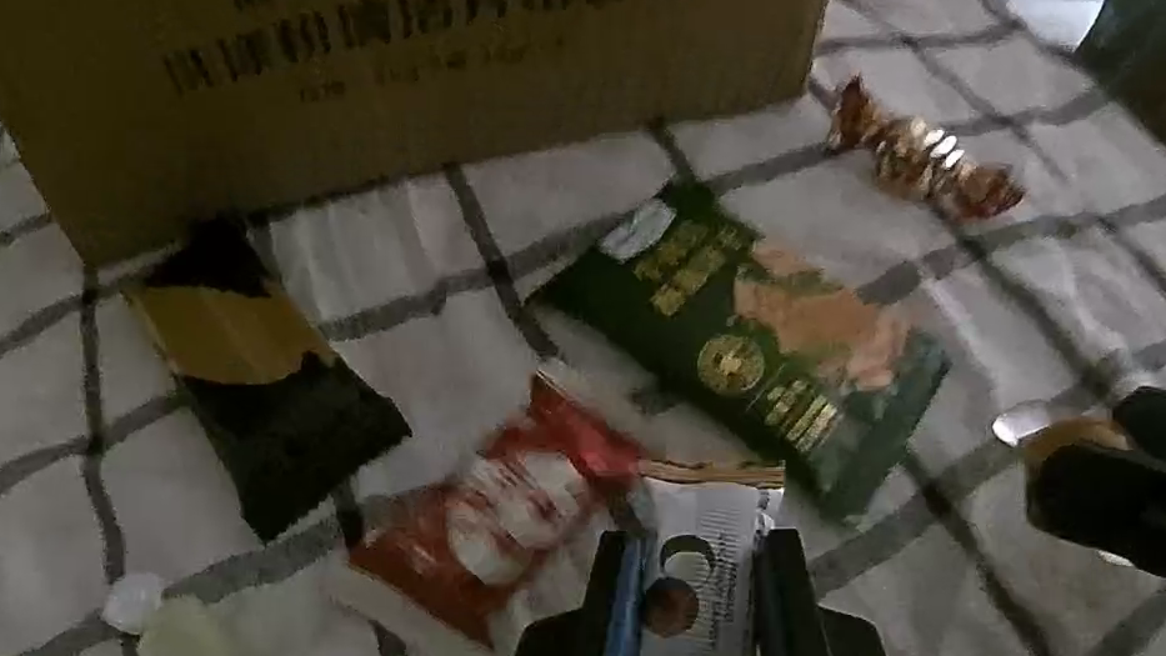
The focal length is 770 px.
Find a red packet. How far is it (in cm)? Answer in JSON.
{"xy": [495, 511], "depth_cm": 13.0}
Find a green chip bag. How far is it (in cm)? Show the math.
Location: (770, 336)
Edge pixels: (616, 226), (907, 444)
Apparent size = √((907 - 616)² + (444 - 226)²) = 364 px
True size ≈ 8.3 cm
Depth = focal length · true size / apparent size = 770 · 8.3 / 364 = 17.6 cm
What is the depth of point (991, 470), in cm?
16.3
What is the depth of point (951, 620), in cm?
14.2
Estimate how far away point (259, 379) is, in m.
0.148
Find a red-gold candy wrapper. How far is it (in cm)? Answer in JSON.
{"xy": [926, 155], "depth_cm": 20.5}
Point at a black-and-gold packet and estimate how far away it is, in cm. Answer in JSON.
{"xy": [270, 374], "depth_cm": 14.9}
